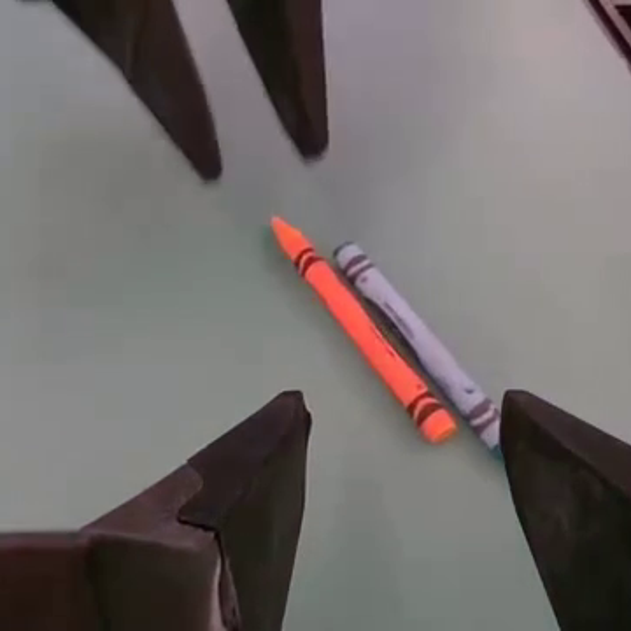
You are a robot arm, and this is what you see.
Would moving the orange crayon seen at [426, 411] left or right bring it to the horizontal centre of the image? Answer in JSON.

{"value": "left"}

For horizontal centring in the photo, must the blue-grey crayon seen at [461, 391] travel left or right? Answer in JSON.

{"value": "left"}

